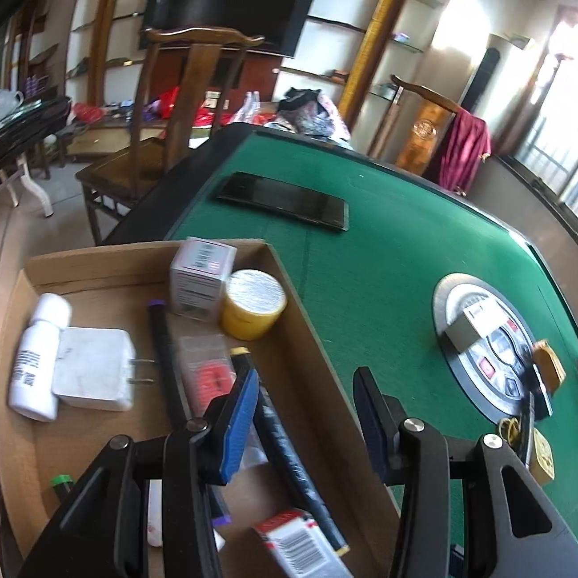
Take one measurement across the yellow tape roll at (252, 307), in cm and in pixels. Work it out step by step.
True span ≈ 3.9 cm
Opposite edges: (223, 298), (281, 314)
Span in the image = √((281 - 223)² + (314 - 298)²) = 60 px
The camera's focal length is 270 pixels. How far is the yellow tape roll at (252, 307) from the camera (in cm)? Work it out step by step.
Distance = focal length · true span / span in the image = 270 · 3.9 / 60 = 17.6 cm
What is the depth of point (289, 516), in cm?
10.6
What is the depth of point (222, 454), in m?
0.067
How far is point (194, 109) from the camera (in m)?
0.622
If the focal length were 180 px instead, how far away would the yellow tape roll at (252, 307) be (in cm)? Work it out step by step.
Distance = focal length · true span / span in the image = 180 · 3.9 / 60 = 11.7 cm
